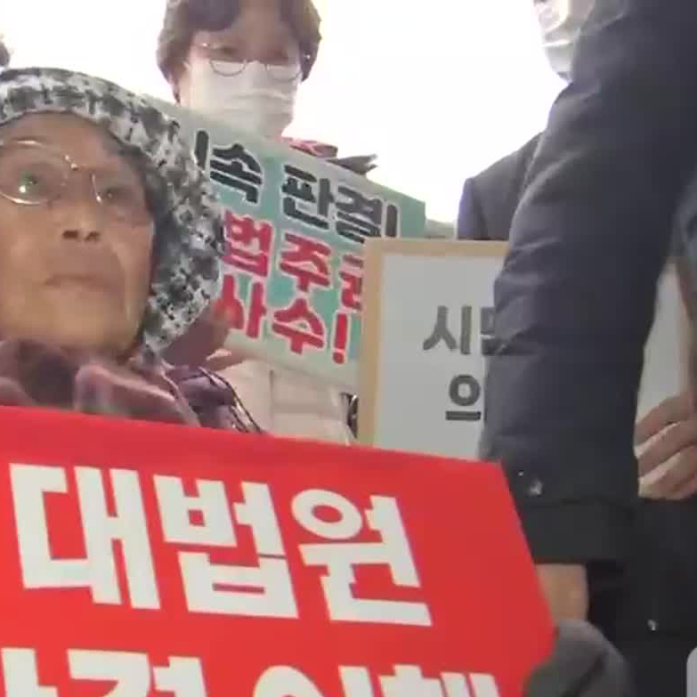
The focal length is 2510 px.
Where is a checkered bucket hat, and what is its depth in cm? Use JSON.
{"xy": [73, 98], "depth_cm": 205.7}
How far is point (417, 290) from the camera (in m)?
2.233
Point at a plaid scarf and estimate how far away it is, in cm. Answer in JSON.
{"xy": [58, 376], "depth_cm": 203.7}
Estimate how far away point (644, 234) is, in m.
2.217
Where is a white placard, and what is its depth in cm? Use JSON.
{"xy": [454, 339], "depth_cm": 222.1}
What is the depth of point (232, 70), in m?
2.213
